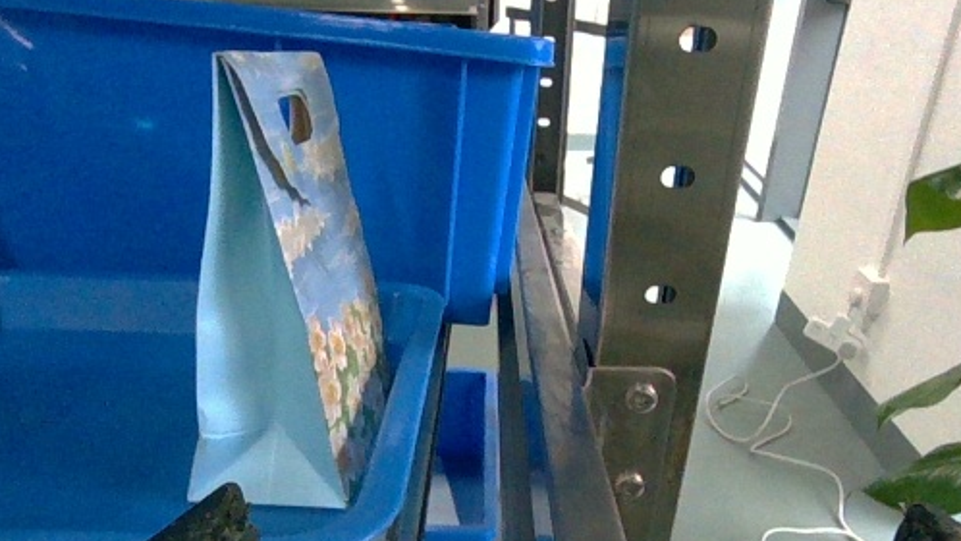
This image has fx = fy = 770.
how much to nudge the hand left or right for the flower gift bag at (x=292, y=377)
left 8.5 cm
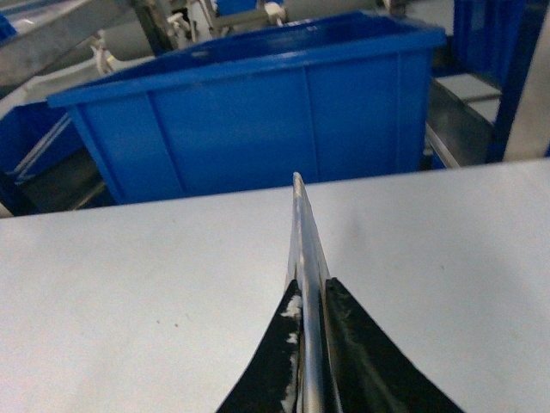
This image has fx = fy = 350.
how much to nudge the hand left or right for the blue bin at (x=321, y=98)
right 3.6 cm
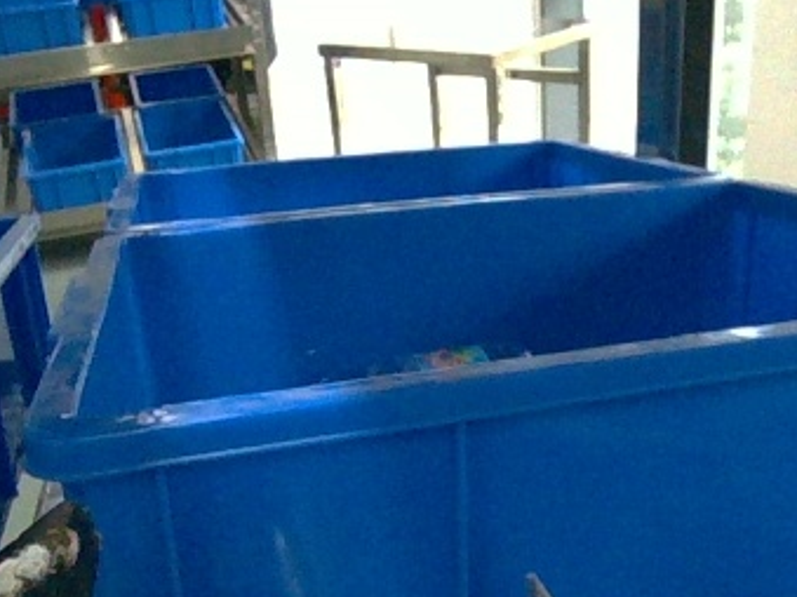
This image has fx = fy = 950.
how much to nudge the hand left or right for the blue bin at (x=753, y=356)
right 11.9 cm
